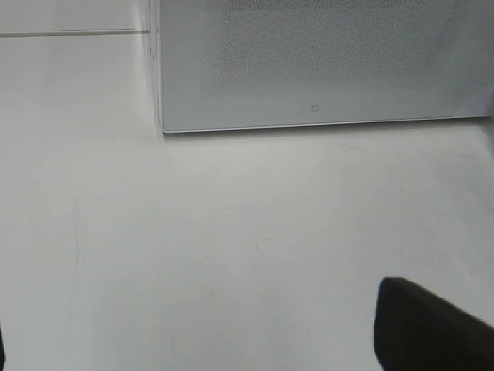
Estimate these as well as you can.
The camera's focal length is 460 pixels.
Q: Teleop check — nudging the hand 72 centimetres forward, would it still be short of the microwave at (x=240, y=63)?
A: nope
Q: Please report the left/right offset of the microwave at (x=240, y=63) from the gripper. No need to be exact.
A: right by 5 centimetres
